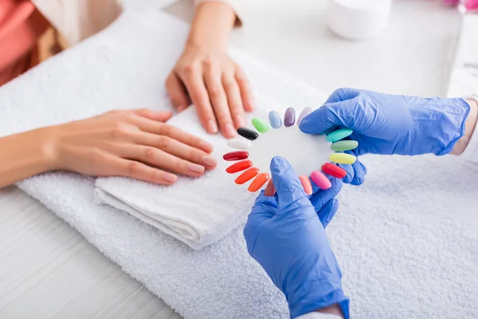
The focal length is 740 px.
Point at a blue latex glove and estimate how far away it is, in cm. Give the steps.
Location: (390, 124)
Opposite edges: (301, 122), (464, 125)
Size in the image = √((464 - 301)² + (125 - 122)²) = 163 px
True size ≈ 17.3 cm
Distance from the camera = focal length · true size / size in the image = 740 · 17.3 / 163 = 78.5 cm
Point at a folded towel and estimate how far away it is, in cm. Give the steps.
Location: (186, 195)
Opposite edges: (98, 202), (252, 194)
Size in the image = √((252 - 98)² + (202 - 194)²) = 154 px
True size ≈ 15.9 cm
Distance from the camera = focal length · true size / size in the image = 740 · 15.9 / 154 = 76.4 cm
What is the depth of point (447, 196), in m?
0.795
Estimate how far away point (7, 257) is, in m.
0.759
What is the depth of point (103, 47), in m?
0.948
